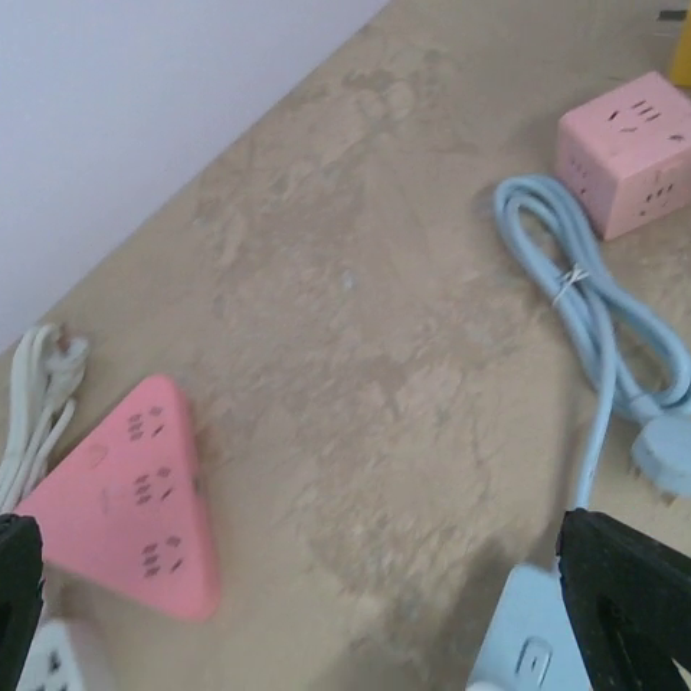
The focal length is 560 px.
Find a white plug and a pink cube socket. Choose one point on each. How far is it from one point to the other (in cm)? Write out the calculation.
White plug: at (66, 661), depth ≈ 30.8 cm
Pink cube socket: at (639, 147), depth ≈ 30.1 cm
Offset across the image ≈ 42.1 cm
Depth offset = 30.8 − 30.1 = 0.7 cm
Total distance = √(offset across the image² + depth offset²) = √(42.1² + 0.7²) = 42.1 cm
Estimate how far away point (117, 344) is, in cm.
44.0
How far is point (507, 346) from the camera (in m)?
0.339
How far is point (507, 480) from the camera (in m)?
0.307
